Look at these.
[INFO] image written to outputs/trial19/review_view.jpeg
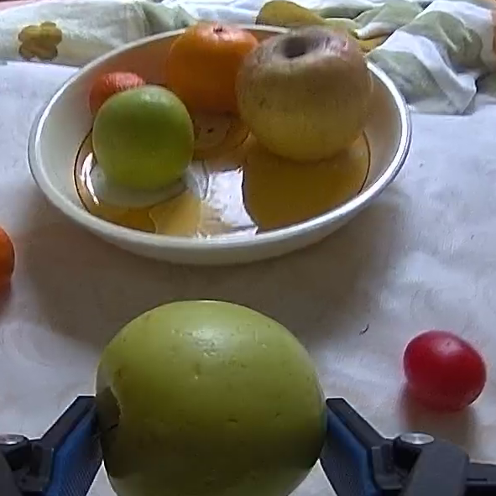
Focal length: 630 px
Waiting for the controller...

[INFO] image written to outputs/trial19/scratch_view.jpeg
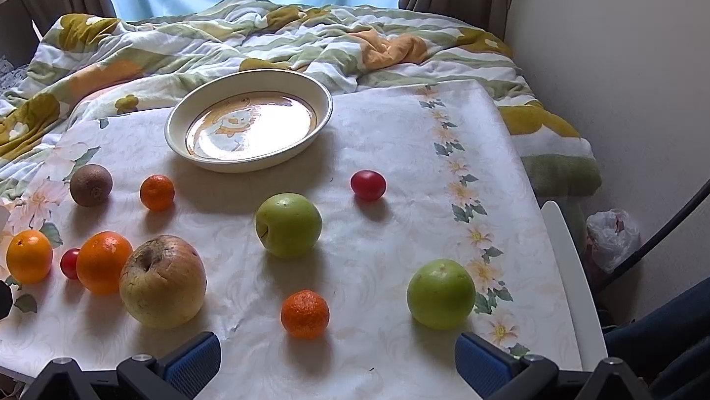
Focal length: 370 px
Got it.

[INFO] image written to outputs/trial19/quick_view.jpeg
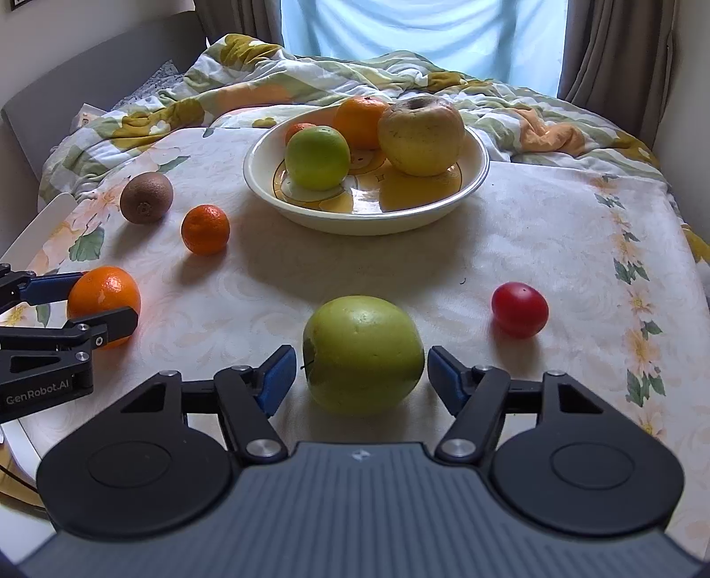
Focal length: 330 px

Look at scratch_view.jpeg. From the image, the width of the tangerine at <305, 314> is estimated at 3.7cm.
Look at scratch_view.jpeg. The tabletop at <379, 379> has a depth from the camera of 25.5cm.
